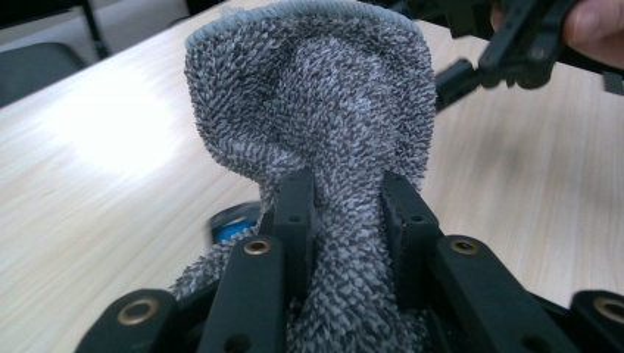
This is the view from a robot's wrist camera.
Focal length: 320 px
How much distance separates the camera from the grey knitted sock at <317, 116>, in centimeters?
9.3
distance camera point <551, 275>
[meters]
0.228
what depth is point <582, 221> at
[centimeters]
26.0
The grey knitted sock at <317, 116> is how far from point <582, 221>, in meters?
0.281
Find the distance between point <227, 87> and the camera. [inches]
3.6
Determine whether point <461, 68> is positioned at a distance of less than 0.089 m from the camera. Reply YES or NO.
NO
